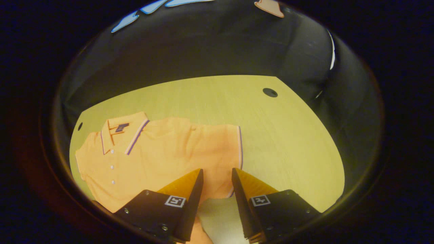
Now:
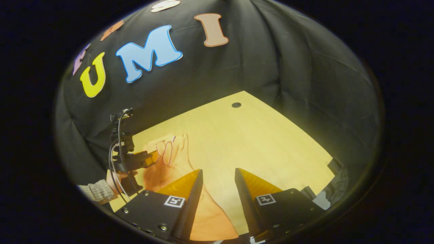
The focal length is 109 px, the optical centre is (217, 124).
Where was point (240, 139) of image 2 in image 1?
[283, 167]
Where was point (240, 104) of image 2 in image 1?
[275, 94]
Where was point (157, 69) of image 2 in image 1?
[165, 10]
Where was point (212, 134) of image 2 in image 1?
[228, 140]
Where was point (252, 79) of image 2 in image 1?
[295, 67]
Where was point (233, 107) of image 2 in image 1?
[265, 93]
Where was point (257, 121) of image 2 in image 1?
[305, 134]
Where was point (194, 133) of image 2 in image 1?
[188, 126]
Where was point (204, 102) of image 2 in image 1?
[218, 72]
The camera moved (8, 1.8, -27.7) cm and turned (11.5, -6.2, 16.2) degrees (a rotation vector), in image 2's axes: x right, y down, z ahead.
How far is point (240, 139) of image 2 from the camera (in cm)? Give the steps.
Same point in image 1: (283, 167)
Lens distortion: too large to triangulate
Depth by eye ≈ 40.8 cm
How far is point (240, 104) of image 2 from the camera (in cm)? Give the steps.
Same point in image 1: (275, 94)
Lens distortion: too large to triangulate
Depth by eye ≈ 61.2 cm
